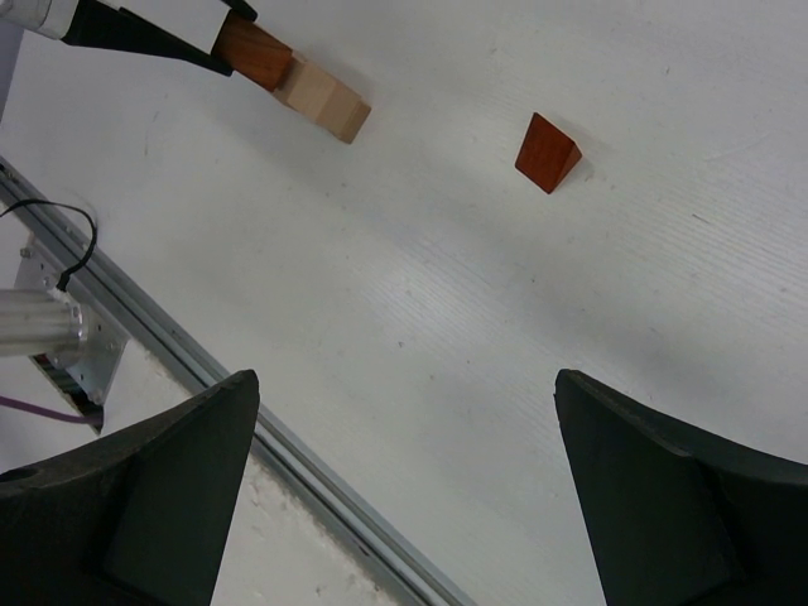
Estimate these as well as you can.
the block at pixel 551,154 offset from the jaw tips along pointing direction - 16cm
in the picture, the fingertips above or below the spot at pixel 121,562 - above
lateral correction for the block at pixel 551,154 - 8cm to the right
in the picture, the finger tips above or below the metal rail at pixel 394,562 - above
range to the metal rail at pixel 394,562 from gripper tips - 25cm
